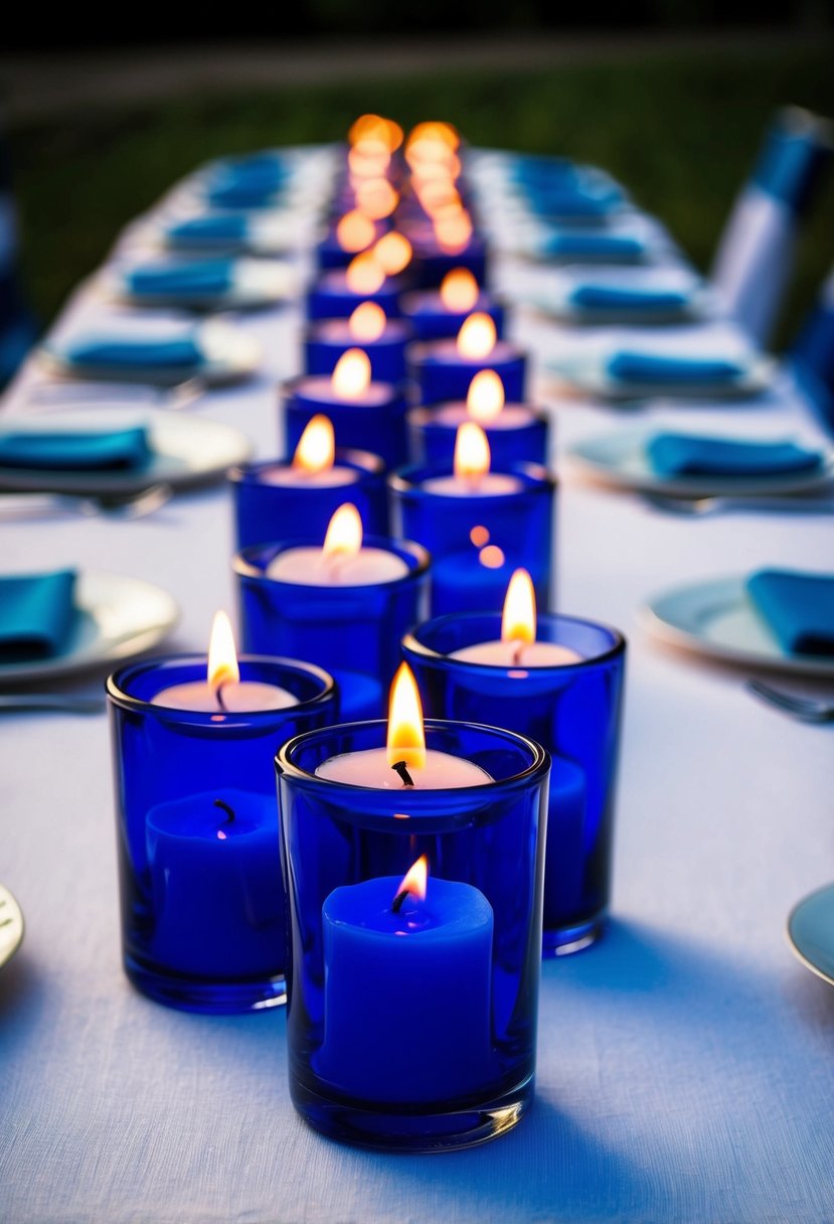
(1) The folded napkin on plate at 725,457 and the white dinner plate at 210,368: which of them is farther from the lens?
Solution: The white dinner plate.
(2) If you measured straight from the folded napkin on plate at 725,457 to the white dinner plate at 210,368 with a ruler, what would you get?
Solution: 0.74 m.
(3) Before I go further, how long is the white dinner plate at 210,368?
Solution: 0.25 m.
